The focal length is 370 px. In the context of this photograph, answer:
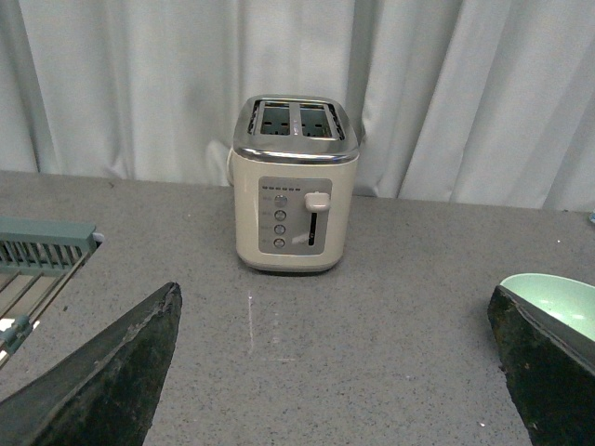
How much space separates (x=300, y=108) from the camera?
559 mm

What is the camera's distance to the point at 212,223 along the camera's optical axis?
24.29 inches

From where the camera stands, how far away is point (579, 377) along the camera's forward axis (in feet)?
0.231

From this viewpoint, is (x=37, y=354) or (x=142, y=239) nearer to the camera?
(x=37, y=354)

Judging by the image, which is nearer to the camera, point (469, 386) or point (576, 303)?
point (469, 386)

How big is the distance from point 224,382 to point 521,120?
61.7 centimetres

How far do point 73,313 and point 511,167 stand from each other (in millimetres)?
730

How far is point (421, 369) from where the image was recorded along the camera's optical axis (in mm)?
400

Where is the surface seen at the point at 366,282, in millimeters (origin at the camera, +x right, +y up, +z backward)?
(97, -75, -517)

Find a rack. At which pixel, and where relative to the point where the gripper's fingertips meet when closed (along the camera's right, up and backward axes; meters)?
[42, 246], offset (-0.415, -0.008, -0.484)

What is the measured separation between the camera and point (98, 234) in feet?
1.907

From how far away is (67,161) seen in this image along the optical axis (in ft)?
2.355

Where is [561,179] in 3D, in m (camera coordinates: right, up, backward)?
(0.506, 0.093, -0.704)

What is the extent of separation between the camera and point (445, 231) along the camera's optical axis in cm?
63.8

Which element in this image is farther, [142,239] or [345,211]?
[142,239]

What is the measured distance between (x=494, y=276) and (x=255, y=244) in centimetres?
35.3

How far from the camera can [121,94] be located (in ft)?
2.156

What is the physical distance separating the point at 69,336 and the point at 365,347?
1.095 feet
